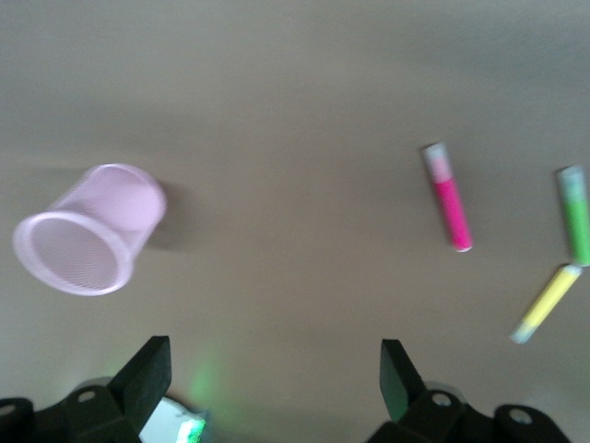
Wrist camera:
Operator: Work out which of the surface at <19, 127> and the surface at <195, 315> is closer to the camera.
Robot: the surface at <19, 127>
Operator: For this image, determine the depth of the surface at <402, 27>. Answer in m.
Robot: 0.280 meters
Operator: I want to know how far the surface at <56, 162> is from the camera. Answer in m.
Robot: 0.359 meters
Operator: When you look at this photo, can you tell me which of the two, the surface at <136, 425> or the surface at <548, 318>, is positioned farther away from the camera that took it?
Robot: the surface at <548, 318>
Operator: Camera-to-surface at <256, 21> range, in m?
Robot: 0.282 meters
